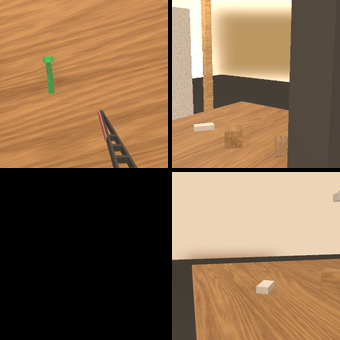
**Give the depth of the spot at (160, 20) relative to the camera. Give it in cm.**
21.1 centimeters

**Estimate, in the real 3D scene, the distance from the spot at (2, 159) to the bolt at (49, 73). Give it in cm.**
13.5 centimeters

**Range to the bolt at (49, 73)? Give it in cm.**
19.7 centimeters

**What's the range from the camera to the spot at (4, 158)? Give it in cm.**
21.9 centimeters

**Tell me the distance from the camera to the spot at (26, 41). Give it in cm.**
19.7 centimeters

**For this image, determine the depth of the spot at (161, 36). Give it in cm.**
21.4 centimeters

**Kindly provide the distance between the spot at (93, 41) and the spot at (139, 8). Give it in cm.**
6.8 centimeters

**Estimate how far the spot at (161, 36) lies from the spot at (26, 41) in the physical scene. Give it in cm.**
16.8 centimeters

